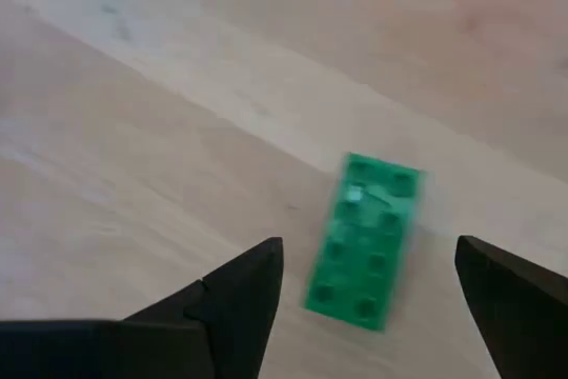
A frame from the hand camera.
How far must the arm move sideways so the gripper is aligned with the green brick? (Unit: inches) Right by 0.2 inches.
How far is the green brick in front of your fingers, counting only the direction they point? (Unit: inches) 1.4 inches.
